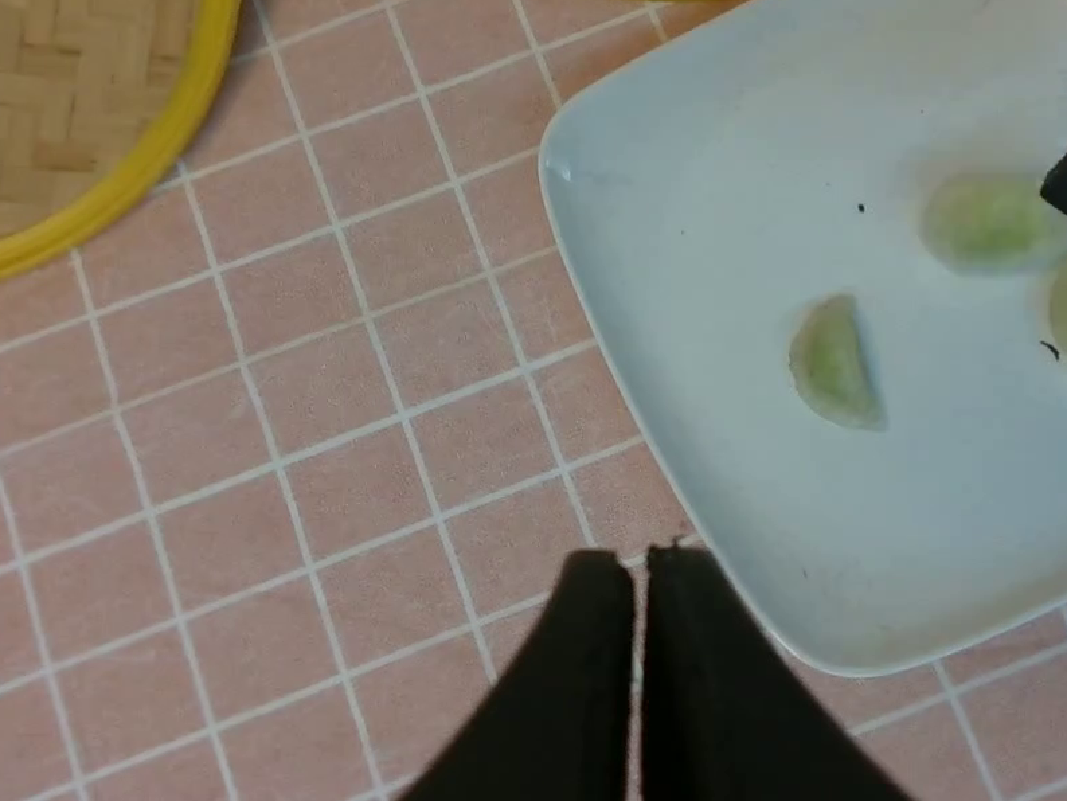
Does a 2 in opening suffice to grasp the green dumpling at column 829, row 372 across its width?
yes
